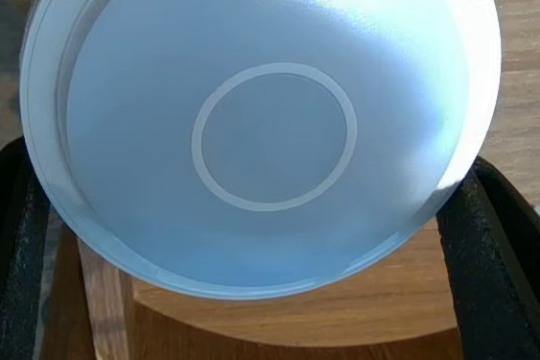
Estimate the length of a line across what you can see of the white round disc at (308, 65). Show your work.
Actual size ≈ 7.6 cm
Opposite edges: (20, 65), (500, 65)
Apparent size = 500 − 20 = 480 px
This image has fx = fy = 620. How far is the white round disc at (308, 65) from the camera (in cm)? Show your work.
Depth = focal length × actual size / apparent size = 620 × 7.6 / 480 = 9.8 cm
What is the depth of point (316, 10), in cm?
8.9
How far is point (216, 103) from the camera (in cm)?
9.6
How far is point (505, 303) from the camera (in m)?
0.09
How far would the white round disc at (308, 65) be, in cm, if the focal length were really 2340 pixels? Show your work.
Depth = focal length × actual size / apparent size = 2340 × 7.6 / 480 = 37.0 cm
